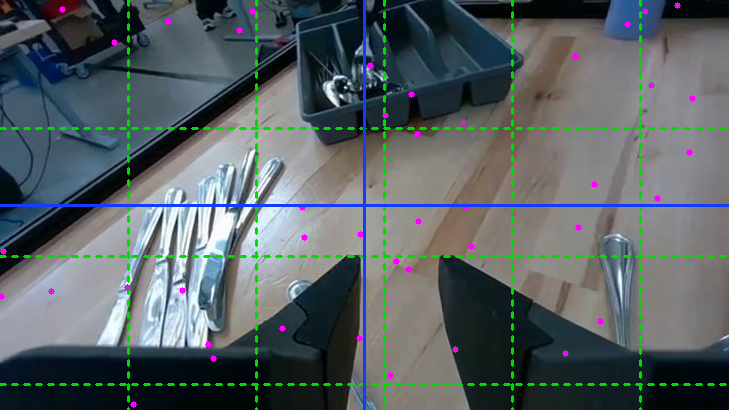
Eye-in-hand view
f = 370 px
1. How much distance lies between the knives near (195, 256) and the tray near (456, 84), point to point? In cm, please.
30.2 cm
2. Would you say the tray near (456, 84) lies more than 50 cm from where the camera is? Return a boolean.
false
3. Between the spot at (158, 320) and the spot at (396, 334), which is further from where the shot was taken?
the spot at (158, 320)
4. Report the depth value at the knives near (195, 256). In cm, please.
32.6 cm
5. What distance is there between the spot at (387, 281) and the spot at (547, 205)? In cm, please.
14.2 cm
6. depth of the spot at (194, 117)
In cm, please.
49.4 cm
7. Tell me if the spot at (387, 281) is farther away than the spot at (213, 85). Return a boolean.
false
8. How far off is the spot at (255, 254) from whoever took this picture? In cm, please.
31.6 cm
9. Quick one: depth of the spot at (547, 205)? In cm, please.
29.3 cm
